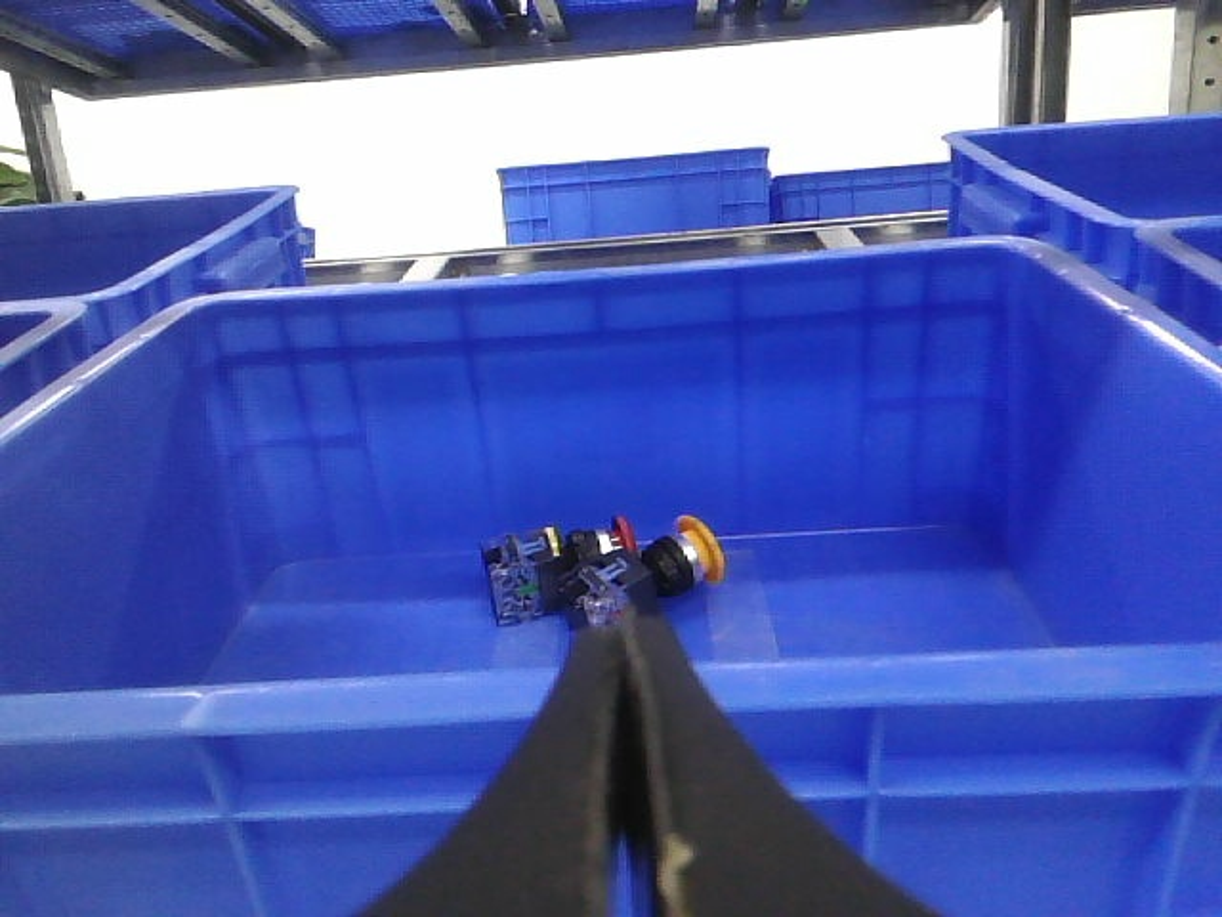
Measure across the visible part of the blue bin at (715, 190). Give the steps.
Real size: about 42.5 cm
Opposite edges: (505, 206), (768, 185)
Apparent size = sqrt((768 - 505)^2 + (206 - 185)^2) = 264 px
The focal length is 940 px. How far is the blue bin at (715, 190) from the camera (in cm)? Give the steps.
Distance = focal length * real size / apparent size = 940 * 42.5 / 264 = 151.3 cm
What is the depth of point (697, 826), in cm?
7.2
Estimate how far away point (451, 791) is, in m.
0.202
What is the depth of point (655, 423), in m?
0.504
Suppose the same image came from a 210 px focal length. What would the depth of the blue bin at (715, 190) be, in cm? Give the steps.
Distance = focal length * real size / apparent size = 210 * 42.5 / 264 = 33.8 cm
